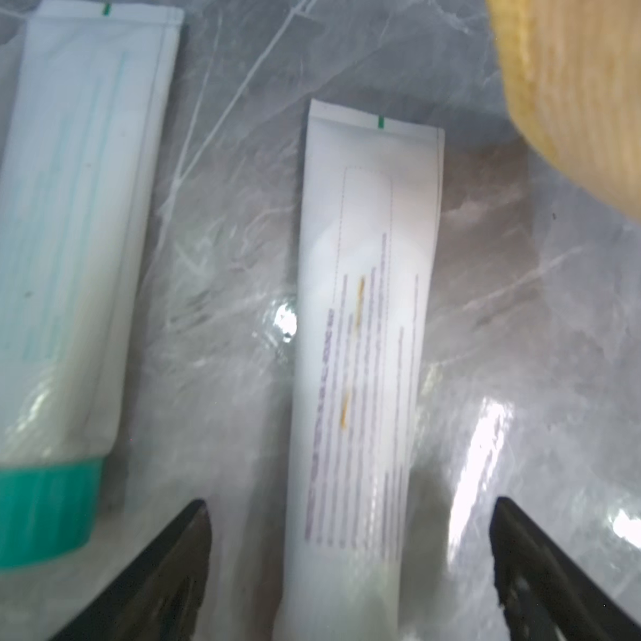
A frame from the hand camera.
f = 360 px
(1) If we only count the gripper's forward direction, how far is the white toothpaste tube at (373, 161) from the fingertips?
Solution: Moving straight along its axis, the tool tip reaches the level of the white toothpaste tube at (373, 161) after 0.066 m.
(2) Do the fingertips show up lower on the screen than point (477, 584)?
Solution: No.
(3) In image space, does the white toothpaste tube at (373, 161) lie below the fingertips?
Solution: No.
